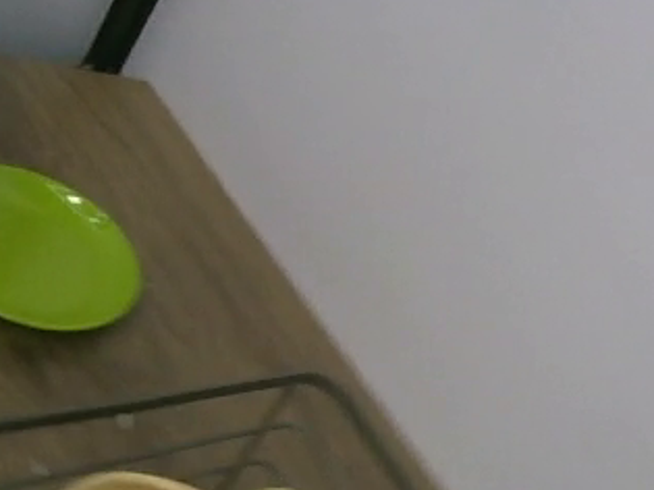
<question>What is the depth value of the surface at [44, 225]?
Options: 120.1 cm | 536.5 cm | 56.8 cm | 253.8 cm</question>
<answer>56.8 cm</answer>
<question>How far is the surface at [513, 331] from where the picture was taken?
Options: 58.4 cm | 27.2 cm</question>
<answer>58.4 cm</answer>
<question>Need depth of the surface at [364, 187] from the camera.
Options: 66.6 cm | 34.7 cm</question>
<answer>66.6 cm</answer>
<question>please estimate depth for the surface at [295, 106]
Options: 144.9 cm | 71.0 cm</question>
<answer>71.0 cm</answer>
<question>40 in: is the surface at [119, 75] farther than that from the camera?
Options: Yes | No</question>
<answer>No</answer>
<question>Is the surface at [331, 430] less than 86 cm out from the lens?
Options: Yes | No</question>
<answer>Yes</answer>
